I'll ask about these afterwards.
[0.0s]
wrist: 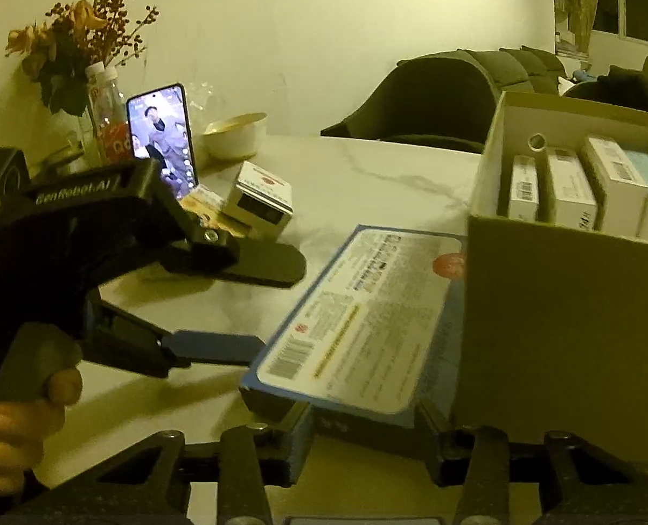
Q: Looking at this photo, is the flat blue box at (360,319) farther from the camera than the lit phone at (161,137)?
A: No.
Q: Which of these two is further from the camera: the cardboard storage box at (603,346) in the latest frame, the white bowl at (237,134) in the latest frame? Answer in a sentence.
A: Given the cardboard storage box at (603,346) in the latest frame and the white bowl at (237,134) in the latest frame, the farther one from the lens is the white bowl.
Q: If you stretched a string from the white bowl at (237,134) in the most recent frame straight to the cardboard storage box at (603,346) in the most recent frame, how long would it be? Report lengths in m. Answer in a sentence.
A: From the white bowl at (237,134) in the most recent frame to the cardboard storage box at (603,346) in the most recent frame it is 0.575 m.
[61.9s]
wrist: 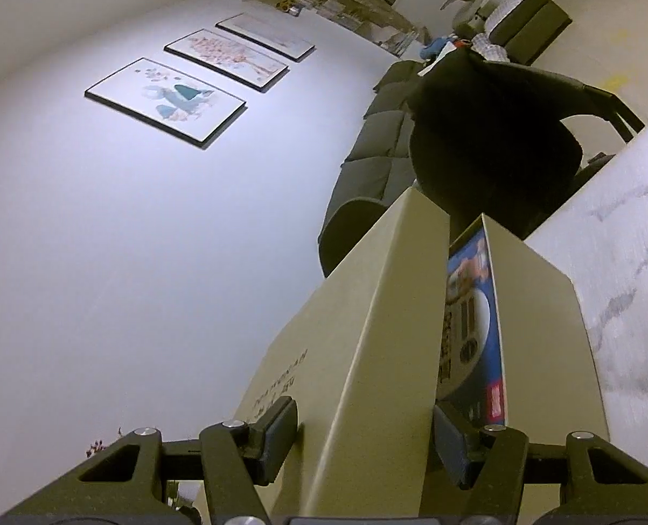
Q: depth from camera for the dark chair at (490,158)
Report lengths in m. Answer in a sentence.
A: In this image, the depth of the dark chair at (490,158) is roughly 0.845 m.
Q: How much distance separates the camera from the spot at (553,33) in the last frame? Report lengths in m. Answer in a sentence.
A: Along the camera's viewing axis, the spot at (553,33) in the last frame is 2.221 m out.
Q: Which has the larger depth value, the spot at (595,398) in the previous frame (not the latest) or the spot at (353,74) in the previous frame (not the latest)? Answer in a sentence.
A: Between the spot at (353,74) in the previous frame (not the latest) and the spot at (595,398) in the previous frame (not the latest), the one that lies farther from the camera is the spot at (353,74) in the previous frame (not the latest).
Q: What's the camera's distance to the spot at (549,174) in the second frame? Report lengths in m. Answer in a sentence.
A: The depth of the spot at (549,174) in the second frame is 0.800 m.
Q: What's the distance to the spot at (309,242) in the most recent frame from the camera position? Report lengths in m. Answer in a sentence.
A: The spot at (309,242) in the most recent frame lies at roughly 1.621 m from the camera.
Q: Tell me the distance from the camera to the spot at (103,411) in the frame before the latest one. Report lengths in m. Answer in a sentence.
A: The range from the camera to the spot at (103,411) in the frame before the latest one is 0.223 m.
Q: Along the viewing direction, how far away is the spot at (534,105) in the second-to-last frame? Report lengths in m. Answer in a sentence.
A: Seen from the camera, the spot at (534,105) in the second-to-last frame lies at a depth of 0.316 m.
